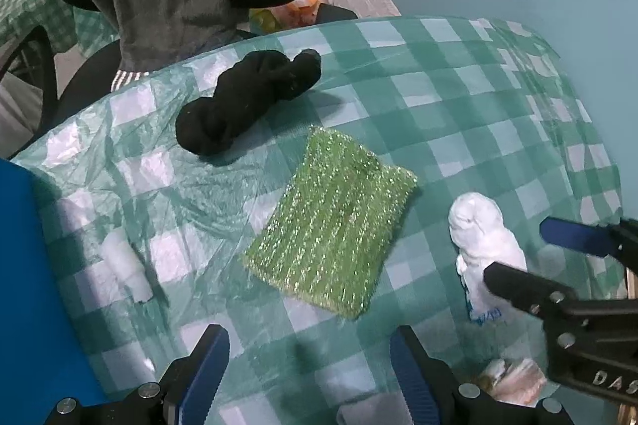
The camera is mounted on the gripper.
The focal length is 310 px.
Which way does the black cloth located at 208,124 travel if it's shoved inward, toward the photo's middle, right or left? right
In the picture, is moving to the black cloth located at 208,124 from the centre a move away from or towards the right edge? away from
